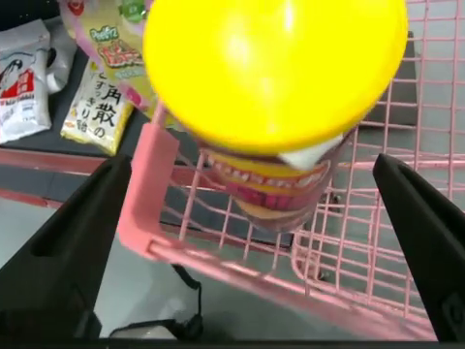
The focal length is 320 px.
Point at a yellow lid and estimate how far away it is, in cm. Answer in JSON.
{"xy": [271, 69], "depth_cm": 7.6}
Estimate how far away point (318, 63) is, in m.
0.075
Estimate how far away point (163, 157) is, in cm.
20.8
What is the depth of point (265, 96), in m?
0.076
